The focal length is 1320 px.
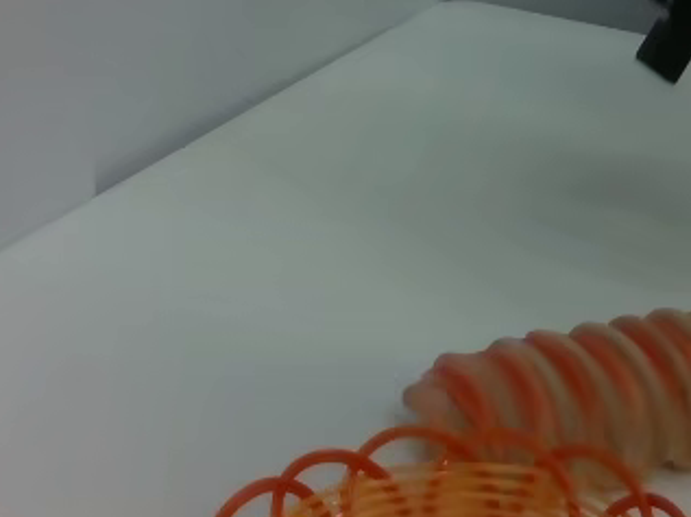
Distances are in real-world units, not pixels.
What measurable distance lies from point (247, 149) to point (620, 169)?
189mm

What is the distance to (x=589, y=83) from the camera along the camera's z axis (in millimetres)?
780

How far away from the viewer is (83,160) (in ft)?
1.949

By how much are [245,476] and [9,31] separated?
207 millimetres

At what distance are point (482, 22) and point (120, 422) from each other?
488mm

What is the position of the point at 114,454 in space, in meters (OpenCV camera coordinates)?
(-0.077, 0.065, 0.446)

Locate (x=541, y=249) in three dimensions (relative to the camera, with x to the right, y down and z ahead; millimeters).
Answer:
(87, -4, 592)

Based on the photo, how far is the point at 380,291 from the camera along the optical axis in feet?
1.808

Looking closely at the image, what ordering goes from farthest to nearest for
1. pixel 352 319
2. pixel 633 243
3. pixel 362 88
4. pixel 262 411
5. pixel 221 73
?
pixel 362 88 > pixel 221 73 > pixel 633 243 > pixel 352 319 > pixel 262 411

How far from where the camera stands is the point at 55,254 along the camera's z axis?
564mm

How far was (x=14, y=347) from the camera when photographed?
499mm

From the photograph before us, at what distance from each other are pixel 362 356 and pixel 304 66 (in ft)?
0.941

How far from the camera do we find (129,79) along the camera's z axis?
605mm

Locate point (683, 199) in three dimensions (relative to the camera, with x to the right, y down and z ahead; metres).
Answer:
(0.163, -0.029, 0.646)

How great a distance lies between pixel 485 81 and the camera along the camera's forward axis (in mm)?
774

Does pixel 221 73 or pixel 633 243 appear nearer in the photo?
pixel 633 243

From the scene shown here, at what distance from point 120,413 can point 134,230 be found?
13.8 cm

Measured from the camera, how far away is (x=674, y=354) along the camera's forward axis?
1.468 feet

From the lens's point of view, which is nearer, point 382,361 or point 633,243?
point 382,361

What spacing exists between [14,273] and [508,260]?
8.29 inches

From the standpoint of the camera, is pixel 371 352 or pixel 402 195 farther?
pixel 402 195

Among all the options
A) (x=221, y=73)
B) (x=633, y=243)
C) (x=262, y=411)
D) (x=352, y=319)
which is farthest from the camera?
(x=221, y=73)

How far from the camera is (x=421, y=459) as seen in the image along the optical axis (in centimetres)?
45.0
